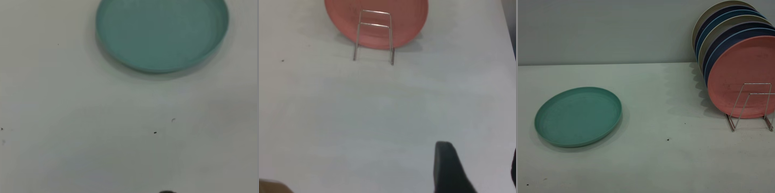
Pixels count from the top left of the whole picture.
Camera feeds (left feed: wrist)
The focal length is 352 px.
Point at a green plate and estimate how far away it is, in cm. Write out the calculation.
Pixel: (162, 28)
Endpoints: (96, 33), (225, 33)
Span in pixels = 225 - 96 = 129 px
Actual span: about 18.8 cm
Distance = focal length * actual span / span in pixels = 352 * 18.8 / 129 = 51.3 cm
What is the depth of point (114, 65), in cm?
52.4
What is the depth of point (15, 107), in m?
0.504
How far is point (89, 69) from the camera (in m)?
0.525
